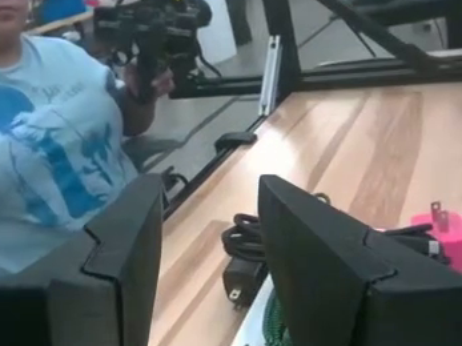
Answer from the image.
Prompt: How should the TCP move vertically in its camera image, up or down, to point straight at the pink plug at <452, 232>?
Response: Down

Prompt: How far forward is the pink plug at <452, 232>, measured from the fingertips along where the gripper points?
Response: About 16.4 cm

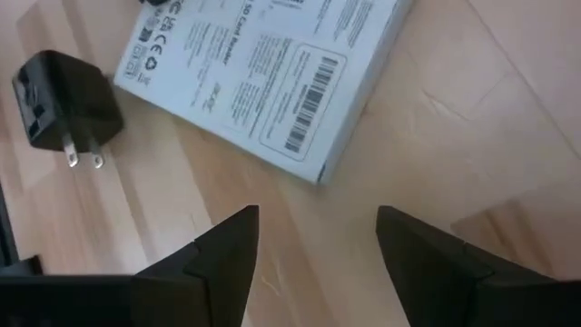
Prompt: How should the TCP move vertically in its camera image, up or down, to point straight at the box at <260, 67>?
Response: Up

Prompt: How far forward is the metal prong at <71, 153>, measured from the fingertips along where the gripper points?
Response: About 4.2 cm

